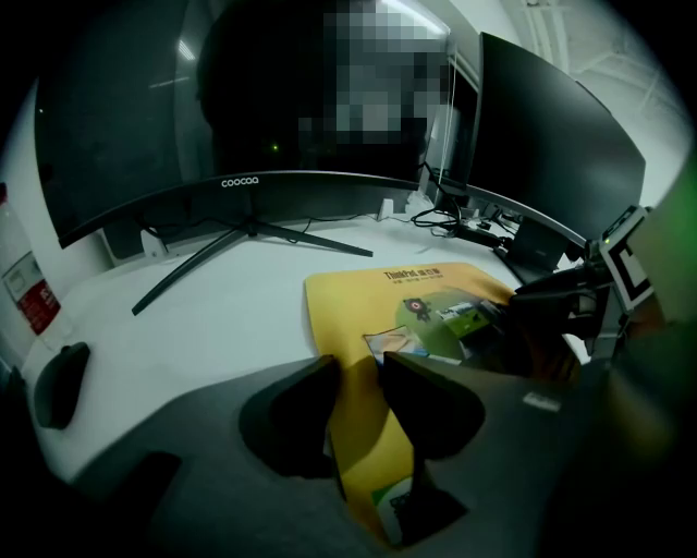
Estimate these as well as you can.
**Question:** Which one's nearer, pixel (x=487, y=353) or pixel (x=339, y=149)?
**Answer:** pixel (x=487, y=353)

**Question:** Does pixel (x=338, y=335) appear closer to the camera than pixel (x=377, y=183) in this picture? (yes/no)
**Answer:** yes

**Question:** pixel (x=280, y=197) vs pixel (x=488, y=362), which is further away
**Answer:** pixel (x=280, y=197)

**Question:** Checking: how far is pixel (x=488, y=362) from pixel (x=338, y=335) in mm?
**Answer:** 134

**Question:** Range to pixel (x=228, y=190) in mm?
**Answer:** 151

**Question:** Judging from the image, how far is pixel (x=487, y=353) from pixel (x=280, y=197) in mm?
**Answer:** 370

